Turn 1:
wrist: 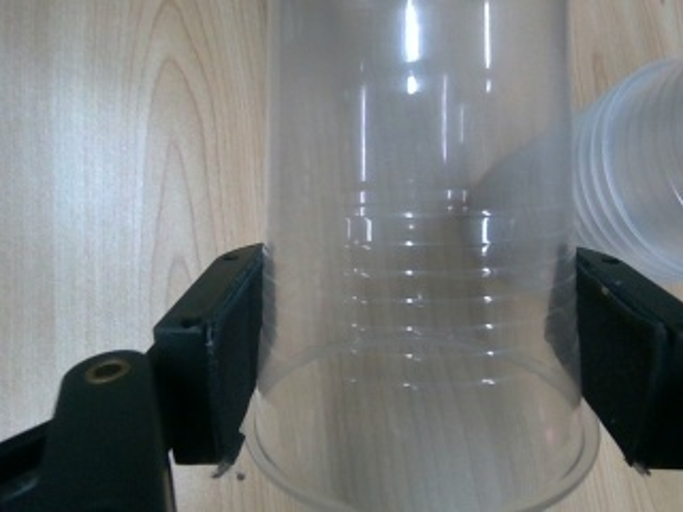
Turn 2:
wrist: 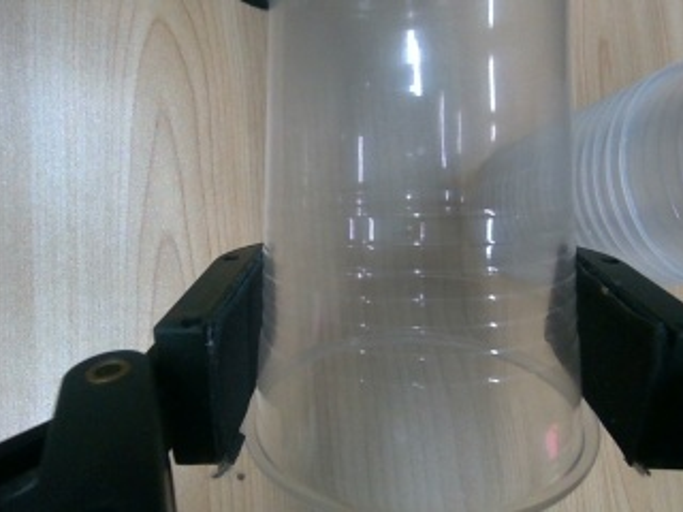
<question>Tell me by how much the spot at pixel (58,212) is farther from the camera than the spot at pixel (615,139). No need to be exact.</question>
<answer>Just about 4 cm.</answer>
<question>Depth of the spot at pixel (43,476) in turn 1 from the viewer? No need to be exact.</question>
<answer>It's 5 cm away.</answer>
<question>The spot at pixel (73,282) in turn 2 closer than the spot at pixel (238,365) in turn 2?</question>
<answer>No.</answer>
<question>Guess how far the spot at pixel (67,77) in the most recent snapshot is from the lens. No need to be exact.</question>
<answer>18 cm, roughly.</answer>
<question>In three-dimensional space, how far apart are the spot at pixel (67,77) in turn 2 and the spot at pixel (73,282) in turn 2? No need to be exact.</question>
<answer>approx 8 cm</answer>
